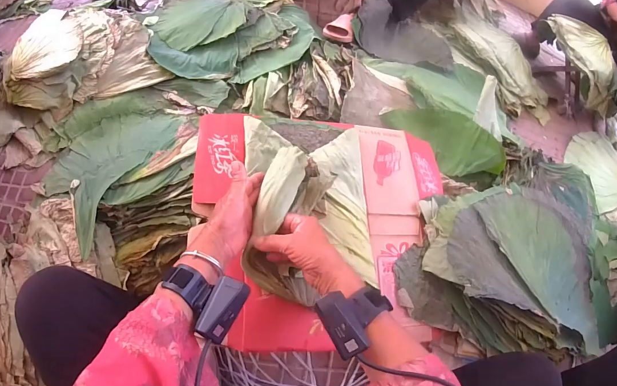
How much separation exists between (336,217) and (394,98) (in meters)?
0.48

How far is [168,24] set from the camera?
1.00m

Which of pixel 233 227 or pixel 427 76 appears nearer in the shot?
pixel 233 227

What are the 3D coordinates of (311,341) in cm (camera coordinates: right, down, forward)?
(0.9, 21.3, 47.5)

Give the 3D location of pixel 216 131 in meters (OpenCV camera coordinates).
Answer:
(-0.155, -0.107, 0.578)

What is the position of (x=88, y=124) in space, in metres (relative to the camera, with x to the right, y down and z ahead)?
(-0.567, -0.189, 0.778)

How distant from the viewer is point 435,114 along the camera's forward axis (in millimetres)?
778

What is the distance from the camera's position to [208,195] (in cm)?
53.7

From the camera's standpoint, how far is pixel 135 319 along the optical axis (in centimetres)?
29.3

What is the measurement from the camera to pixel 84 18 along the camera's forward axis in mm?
827

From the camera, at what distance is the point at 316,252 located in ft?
1.31

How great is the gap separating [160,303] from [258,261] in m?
0.18

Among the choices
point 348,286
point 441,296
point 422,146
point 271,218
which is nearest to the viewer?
point 348,286

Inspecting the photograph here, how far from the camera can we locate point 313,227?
43.6 centimetres

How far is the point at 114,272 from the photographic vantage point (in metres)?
0.56

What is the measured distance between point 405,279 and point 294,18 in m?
0.85

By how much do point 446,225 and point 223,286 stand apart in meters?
0.40

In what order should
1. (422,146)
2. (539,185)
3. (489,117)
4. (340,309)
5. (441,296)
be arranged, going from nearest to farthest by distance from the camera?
1. (340,309)
2. (441,296)
3. (422,146)
4. (489,117)
5. (539,185)

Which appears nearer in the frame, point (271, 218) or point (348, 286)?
point (348, 286)

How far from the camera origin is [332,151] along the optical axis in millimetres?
589

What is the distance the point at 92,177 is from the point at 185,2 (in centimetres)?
74.7

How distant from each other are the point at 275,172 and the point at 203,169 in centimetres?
14.3

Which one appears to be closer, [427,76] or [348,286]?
[348,286]
